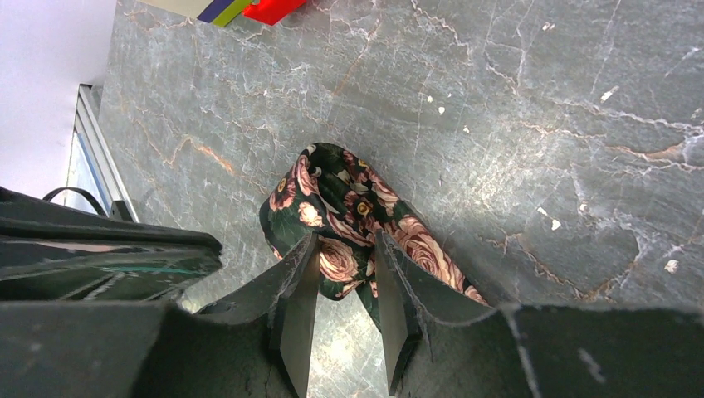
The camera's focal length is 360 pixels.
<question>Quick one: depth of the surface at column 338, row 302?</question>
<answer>0.194 metres.</answer>
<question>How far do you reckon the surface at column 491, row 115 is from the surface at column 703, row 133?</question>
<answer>0.058 metres.</answer>
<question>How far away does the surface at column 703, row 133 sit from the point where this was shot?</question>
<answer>0.097 metres.</answer>
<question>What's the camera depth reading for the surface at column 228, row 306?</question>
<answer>0.075 metres.</answer>
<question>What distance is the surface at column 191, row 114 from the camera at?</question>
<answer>0.289 metres.</answer>
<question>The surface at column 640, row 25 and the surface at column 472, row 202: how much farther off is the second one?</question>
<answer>0.037 metres.</answer>
